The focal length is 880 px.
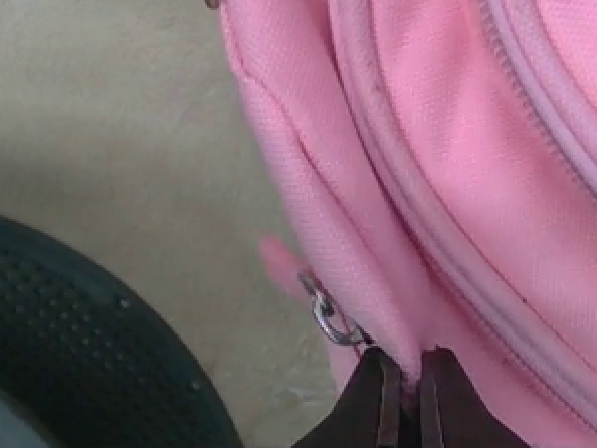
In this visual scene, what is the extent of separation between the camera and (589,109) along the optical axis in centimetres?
14.2

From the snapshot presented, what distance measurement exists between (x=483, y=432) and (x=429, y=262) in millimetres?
52

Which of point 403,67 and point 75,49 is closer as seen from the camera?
point 403,67

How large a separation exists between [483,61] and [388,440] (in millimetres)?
72

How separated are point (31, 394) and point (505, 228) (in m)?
0.159

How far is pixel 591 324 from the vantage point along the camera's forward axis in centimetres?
14.6

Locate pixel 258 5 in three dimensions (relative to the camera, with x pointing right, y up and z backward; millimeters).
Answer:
(-6, 34, -136)

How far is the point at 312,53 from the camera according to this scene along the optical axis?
0.457 feet

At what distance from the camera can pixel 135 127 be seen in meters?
0.239

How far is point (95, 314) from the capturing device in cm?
24.9

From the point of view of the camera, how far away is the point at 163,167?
240mm

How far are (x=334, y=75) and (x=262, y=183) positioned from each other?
0.095m

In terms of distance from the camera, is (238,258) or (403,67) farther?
(238,258)

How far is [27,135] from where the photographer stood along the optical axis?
0.807 feet

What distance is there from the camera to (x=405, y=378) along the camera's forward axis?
12.4cm

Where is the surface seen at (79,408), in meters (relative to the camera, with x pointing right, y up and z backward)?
(-0.058, -0.050, -0.253)

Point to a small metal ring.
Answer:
[328,314]
